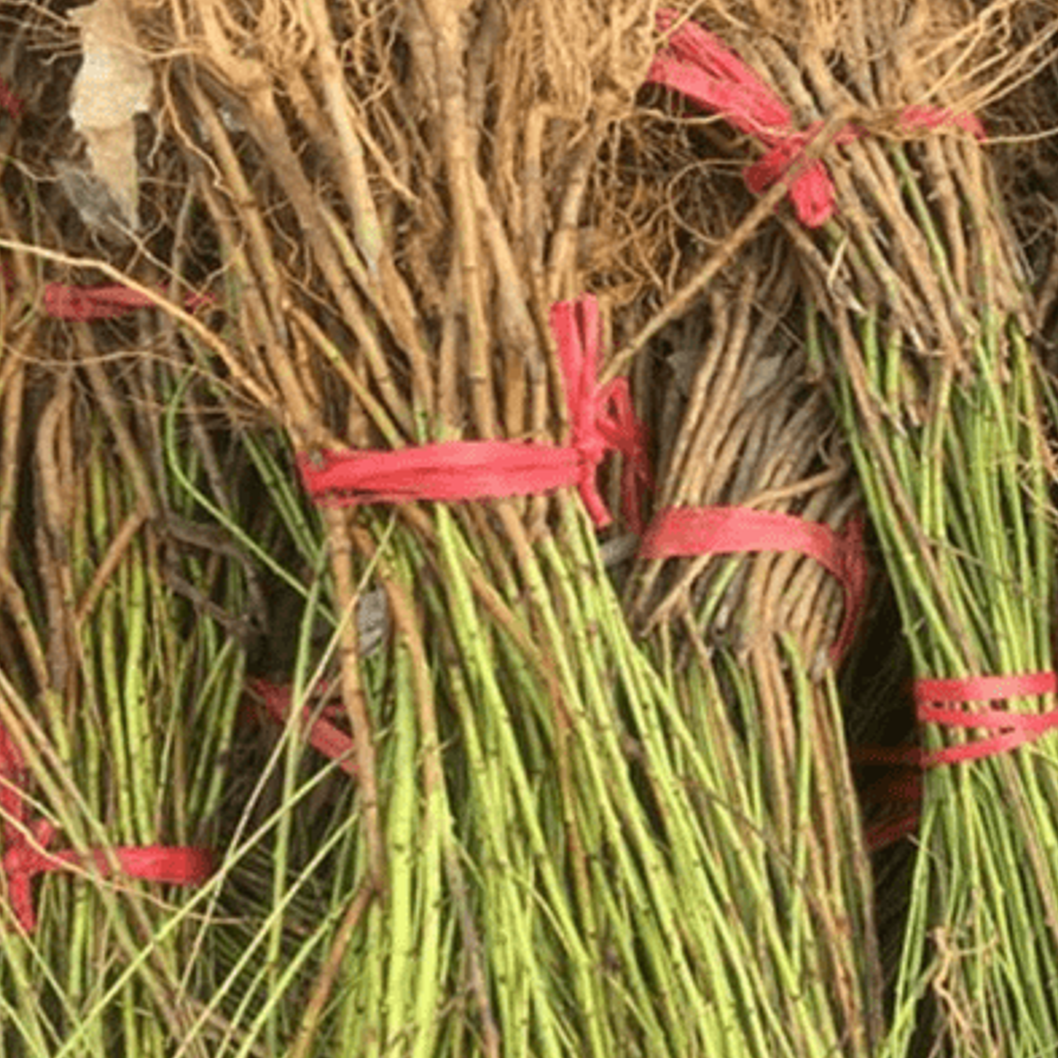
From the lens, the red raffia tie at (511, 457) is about 108.7 centimetres away.
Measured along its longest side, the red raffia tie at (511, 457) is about 13.6 centimetres.
